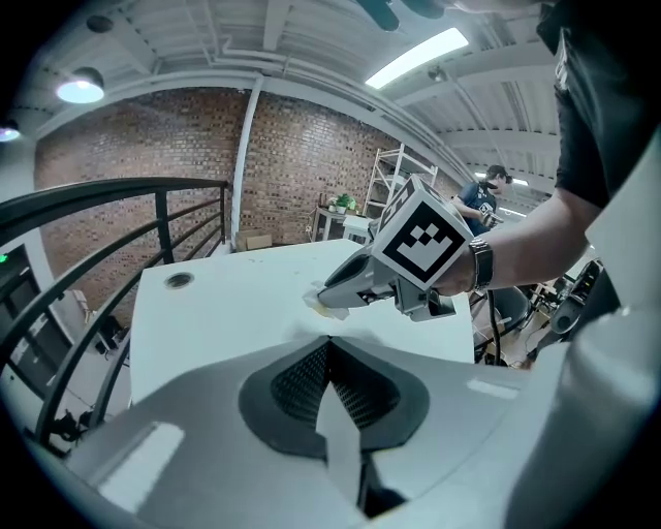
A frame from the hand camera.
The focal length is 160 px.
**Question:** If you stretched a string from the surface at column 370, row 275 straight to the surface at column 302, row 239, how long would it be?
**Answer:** 8.4 feet

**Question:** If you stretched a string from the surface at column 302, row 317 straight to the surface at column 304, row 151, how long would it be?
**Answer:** 8.3 feet

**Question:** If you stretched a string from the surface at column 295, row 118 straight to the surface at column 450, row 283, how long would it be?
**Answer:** 9.0 feet

